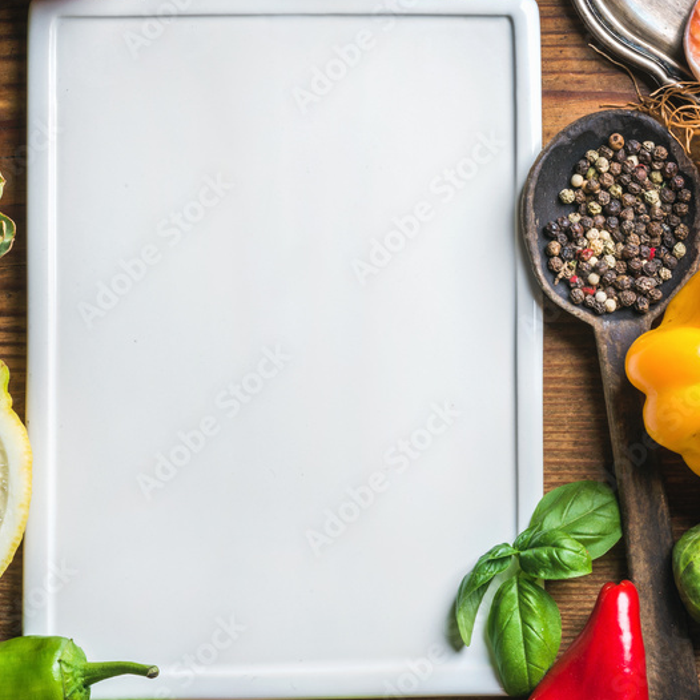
<question>open gripper how much for the fresh basil leaf at x=523, y=634, in cm?</question>
<answer>To grasp the fresh basil leaf at x=523, y=634, the gripper must open about 2.5 centimetres.</answer>
<question>What depth does the camera see the white ceramic cutting board at x=277, y=318 at, in cm?</question>
<answer>Seen from the camera, the white ceramic cutting board at x=277, y=318 lies at a depth of 45.5 centimetres.</answer>
